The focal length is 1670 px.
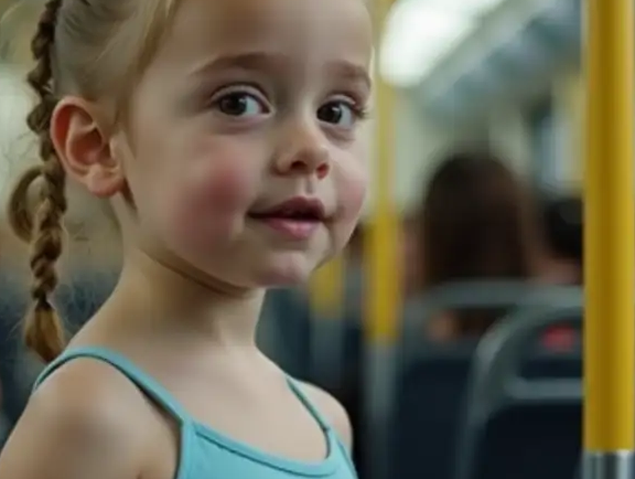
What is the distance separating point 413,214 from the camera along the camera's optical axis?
7522mm

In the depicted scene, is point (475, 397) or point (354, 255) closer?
point (475, 397)

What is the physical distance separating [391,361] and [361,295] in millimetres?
3645

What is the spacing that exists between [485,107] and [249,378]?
41.1ft

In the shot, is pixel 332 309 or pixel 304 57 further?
pixel 332 309

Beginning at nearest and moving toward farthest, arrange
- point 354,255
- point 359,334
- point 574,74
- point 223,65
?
1. point 223,65
2. point 359,334
3. point 354,255
4. point 574,74

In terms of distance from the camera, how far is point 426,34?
1157 cm

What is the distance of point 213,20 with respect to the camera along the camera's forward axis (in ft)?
3.41

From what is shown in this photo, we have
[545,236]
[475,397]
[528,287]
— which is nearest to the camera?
[475,397]

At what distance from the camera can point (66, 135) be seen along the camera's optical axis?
112 centimetres

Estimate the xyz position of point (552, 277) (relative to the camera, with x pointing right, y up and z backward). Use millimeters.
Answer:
(614, -100, -4443)

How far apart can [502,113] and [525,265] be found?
9928 millimetres

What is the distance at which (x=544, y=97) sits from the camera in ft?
41.5

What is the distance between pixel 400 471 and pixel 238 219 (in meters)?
2.17

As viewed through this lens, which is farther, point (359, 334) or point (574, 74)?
point (574, 74)

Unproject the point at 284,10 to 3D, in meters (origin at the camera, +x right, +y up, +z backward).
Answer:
(-0.02, 0.14, -1.04)

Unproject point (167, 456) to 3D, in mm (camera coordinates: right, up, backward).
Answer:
(-92, -132, -1016)

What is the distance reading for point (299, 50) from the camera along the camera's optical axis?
104 centimetres

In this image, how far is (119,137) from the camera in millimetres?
1081

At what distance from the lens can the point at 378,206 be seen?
13.1 ft

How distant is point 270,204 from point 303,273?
0.15 ft

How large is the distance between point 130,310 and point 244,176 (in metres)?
0.13

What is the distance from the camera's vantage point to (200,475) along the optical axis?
1.01 m
